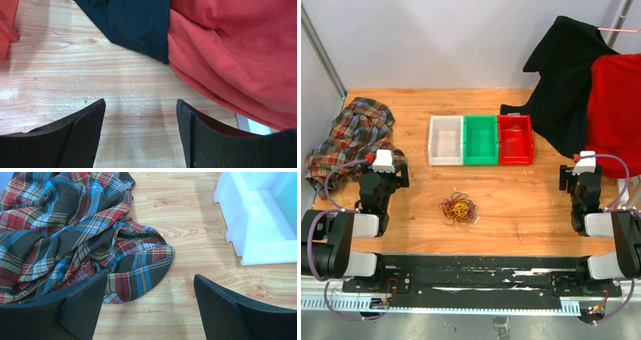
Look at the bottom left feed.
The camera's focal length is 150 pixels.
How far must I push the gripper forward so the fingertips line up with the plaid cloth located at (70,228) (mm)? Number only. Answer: 72
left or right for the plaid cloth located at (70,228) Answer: left
